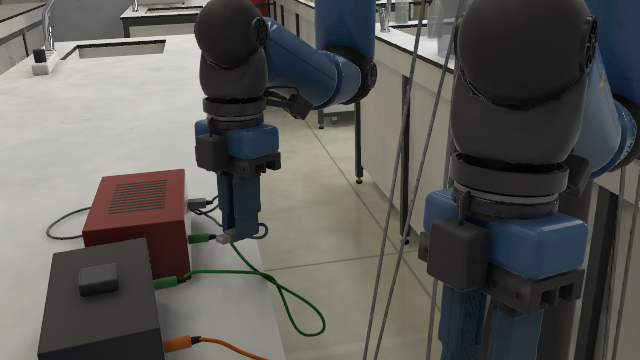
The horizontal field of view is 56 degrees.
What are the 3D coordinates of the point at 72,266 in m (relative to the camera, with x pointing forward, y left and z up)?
(0.630, 0.261, -0.091)

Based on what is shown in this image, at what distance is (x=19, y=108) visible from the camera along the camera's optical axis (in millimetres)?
1660

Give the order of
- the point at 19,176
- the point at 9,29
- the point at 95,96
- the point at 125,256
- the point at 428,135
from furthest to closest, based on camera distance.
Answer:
the point at 9,29 > the point at 95,96 > the point at 19,176 > the point at 428,135 > the point at 125,256

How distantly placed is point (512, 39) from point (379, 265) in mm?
707

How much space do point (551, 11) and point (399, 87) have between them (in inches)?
92.16

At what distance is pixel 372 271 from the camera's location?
2.54 meters

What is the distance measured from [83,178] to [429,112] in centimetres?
149.0

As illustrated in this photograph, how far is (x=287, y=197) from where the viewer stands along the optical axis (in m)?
3.32

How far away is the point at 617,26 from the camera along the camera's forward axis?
53.8cm

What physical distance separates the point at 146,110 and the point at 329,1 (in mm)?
872

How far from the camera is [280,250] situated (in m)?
2.74

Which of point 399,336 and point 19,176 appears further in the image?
point 399,336

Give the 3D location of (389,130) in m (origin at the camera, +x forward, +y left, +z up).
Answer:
(2.829, -0.329, 0.234)

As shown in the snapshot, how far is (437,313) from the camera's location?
7.328ft

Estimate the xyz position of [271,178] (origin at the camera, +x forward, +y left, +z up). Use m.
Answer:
(3.604, 0.292, 0.009)

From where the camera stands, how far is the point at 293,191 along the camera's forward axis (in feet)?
11.15

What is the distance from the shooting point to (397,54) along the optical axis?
2.52 m

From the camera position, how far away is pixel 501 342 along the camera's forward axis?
0.37 m

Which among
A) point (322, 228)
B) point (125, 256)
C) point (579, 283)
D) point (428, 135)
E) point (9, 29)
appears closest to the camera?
point (579, 283)

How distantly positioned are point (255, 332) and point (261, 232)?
2281 millimetres

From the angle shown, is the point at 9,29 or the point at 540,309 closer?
the point at 540,309

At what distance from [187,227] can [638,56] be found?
55.5 cm
